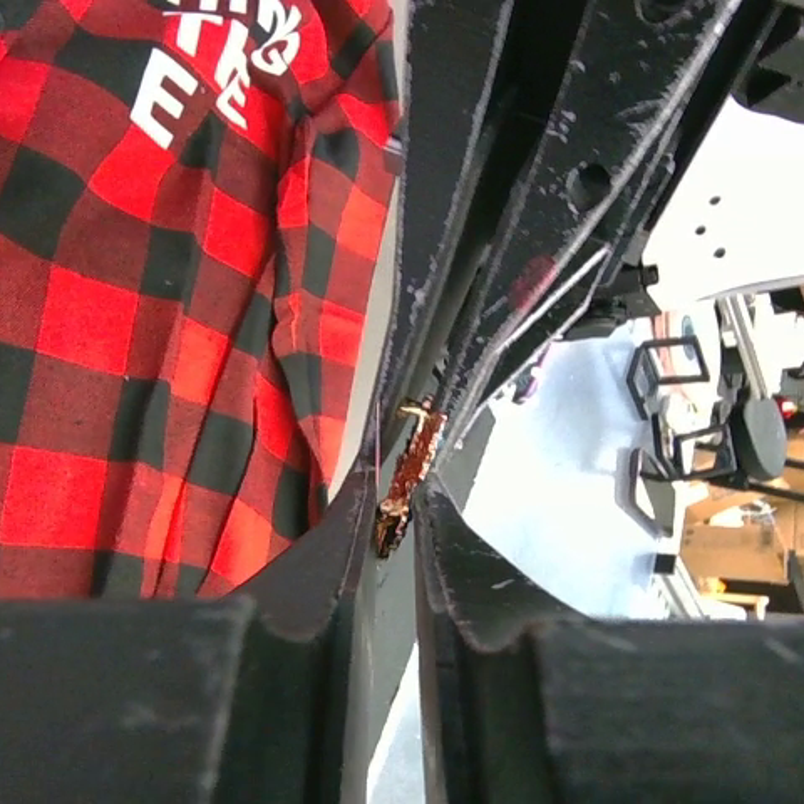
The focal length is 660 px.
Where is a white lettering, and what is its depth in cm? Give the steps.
Position in the image: (159, 67)
Edges: (140, 88), (184, 109)
Size in the image = √((184 - 140)² + (109 - 88)²) = 49 px
Real size ≈ 2.2 cm
Depth = focal length · real size / size in the image = 660 · 2.2 / 49 = 29.6 cm
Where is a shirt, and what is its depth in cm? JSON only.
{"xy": [116, 201], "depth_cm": 30.7}
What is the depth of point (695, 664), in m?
0.032
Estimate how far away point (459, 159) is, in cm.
13.2
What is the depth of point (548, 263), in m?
0.134
